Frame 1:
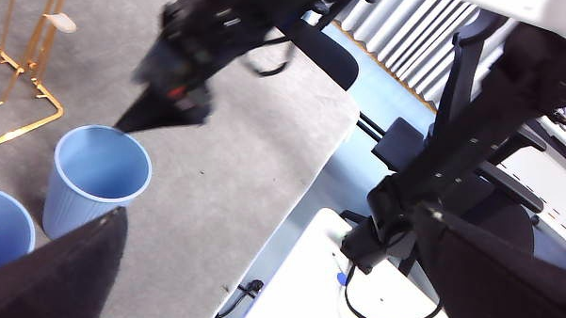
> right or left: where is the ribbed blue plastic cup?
Left.
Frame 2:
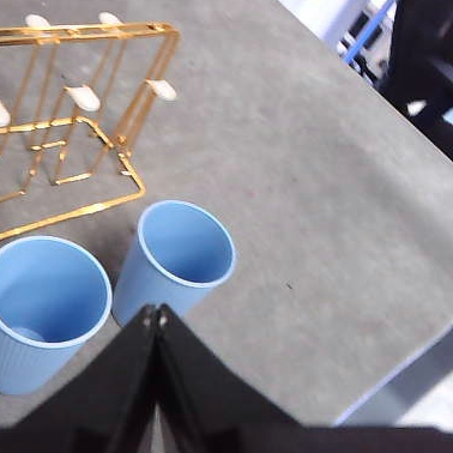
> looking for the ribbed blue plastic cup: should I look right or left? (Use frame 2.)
Left.
